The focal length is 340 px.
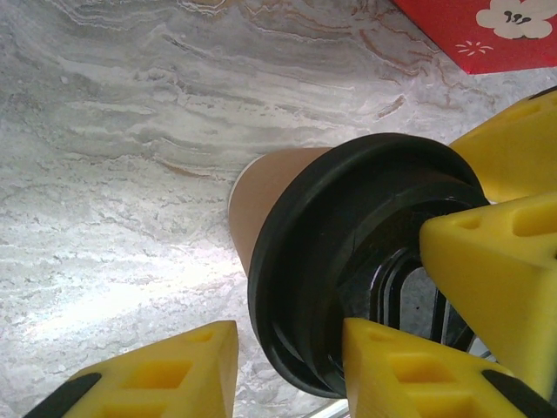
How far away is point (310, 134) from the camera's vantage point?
193 millimetres

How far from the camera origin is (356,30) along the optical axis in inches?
7.65

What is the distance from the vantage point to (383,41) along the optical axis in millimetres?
204

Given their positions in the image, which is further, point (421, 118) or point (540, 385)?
point (421, 118)

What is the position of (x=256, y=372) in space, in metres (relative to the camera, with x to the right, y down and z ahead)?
(-0.016, 0.100, 0.208)

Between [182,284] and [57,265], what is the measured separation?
0.056 metres

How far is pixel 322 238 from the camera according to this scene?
87 millimetres

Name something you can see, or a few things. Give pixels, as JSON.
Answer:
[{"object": "coffee", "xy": [271, 194]}]

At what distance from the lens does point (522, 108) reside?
122mm

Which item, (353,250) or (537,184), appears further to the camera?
(537,184)

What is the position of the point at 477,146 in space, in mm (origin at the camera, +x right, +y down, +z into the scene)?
(70, -23, 122)

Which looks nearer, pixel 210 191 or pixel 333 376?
pixel 333 376

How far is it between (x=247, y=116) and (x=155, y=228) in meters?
0.072

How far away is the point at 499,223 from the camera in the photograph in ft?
0.234

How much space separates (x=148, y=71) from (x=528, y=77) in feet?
0.964

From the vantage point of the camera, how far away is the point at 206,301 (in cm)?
18.4

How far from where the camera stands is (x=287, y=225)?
88mm

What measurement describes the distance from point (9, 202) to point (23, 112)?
0.036 metres
